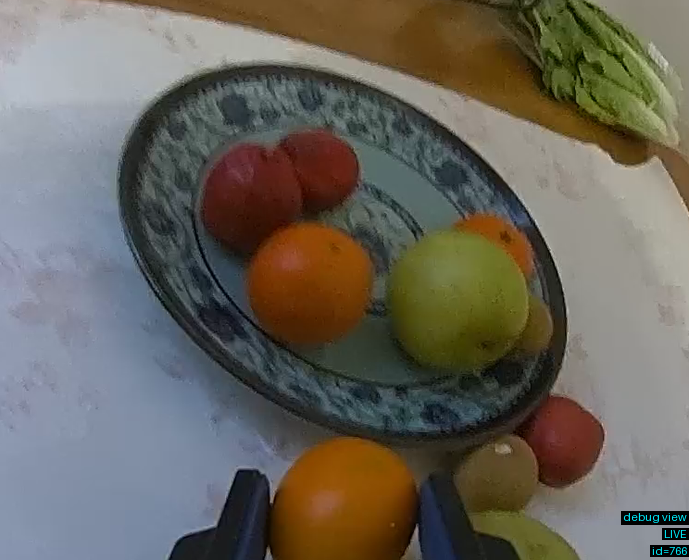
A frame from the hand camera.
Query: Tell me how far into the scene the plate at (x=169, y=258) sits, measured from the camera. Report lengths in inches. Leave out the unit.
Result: 6
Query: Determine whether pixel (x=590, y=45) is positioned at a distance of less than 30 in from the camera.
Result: Yes
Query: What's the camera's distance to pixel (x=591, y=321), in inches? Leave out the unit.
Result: 10
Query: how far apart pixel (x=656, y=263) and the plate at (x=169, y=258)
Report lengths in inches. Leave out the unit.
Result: 12
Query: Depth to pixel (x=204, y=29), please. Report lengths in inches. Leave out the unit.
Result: 11
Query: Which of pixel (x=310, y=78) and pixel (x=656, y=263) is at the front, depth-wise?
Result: pixel (x=310, y=78)
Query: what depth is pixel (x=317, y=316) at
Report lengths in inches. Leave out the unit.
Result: 6
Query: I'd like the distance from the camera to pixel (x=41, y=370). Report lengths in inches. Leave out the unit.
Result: 5
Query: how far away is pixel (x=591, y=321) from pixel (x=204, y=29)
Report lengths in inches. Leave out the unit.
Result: 10
